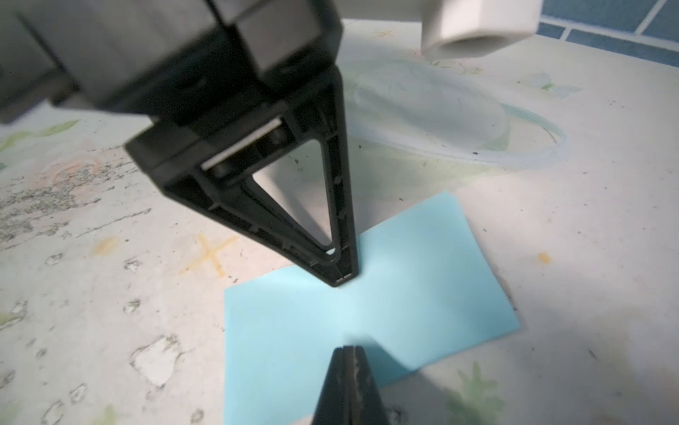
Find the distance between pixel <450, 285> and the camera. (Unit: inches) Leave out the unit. 4.5
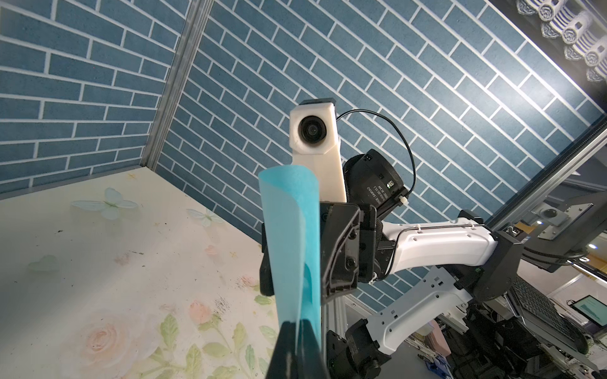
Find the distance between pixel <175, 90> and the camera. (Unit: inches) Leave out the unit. 24.3
